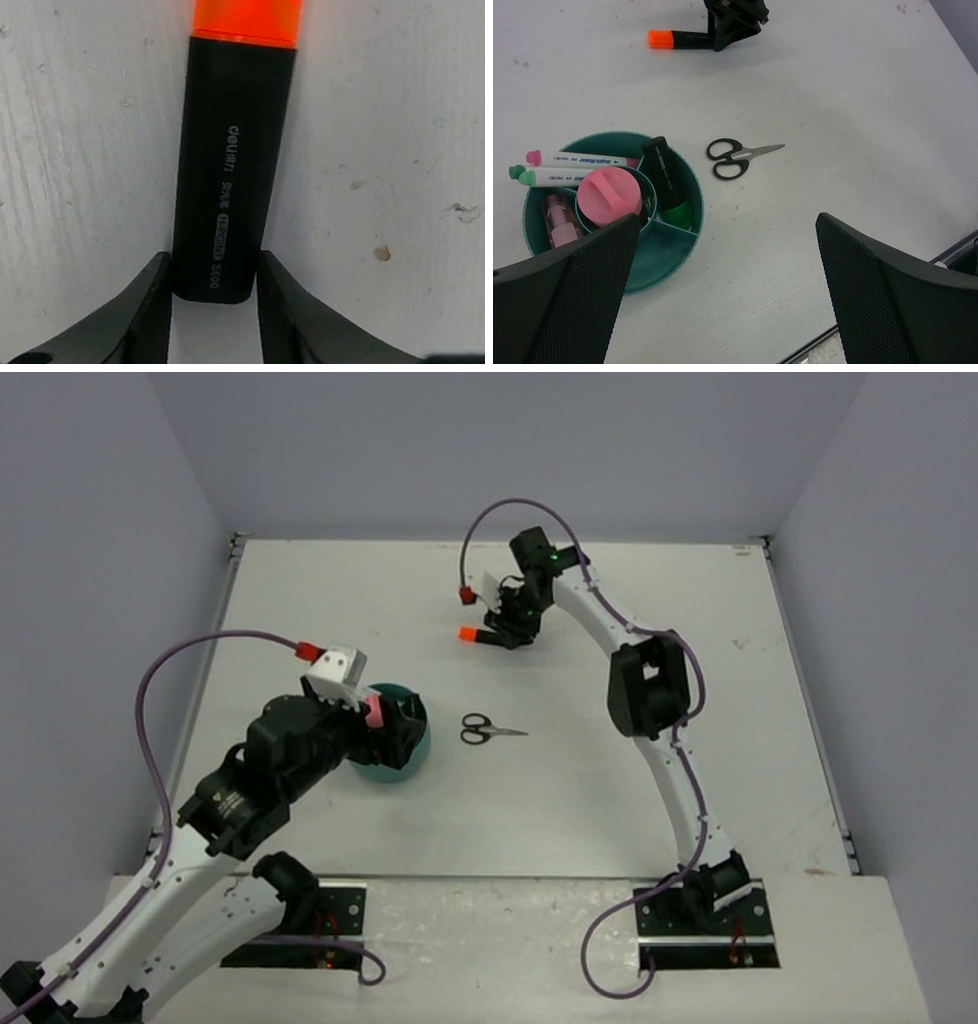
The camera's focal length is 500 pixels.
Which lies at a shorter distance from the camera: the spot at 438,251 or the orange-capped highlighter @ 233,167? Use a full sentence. Of the spot at 438,251 and the orange-capped highlighter @ 233,167, the one in front from the camera's view is the orange-capped highlighter @ 233,167.
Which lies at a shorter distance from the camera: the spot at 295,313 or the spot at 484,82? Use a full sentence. Of the spot at 295,313 and the spot at 484,82, the one in front from the camera's view is the spot at 295,313.
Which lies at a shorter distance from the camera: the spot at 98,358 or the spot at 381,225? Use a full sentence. Of the spot at 98,358 and the spot at 381,225, the one in front from the camera's view is the spot at 98,358.
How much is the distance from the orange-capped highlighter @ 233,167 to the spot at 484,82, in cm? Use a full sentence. Going straight from the orange-capped highlighter @ 233,167 to the spot at 484,82 covers 7.6 cm.
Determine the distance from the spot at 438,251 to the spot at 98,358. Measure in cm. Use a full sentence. The 3D distance between the spot at 438,251 and the spot at 98,358 comes to 11.9 cm.
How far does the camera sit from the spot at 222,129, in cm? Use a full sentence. The depth of the spot at 222,129 is 12.8 cm.
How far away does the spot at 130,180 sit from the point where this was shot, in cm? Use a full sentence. Measured from the camera, the spot at 130,180 is 14.3 cm away.
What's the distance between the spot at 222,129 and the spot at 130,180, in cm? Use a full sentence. The distance from the spot at 222,129 to the spot at 130,180 is 3.3 cm.
